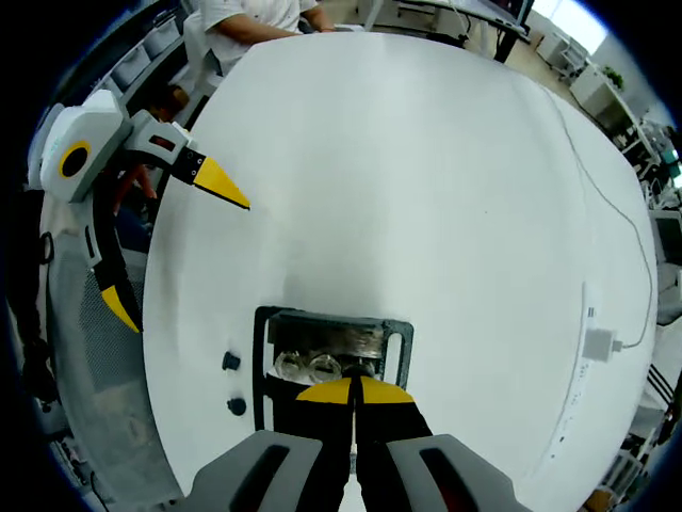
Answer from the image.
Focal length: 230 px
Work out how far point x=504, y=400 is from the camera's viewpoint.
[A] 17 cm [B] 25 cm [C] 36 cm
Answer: A
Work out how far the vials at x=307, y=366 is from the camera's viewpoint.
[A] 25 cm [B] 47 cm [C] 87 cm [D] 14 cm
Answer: D
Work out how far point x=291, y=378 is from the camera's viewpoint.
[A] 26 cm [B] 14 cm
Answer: B
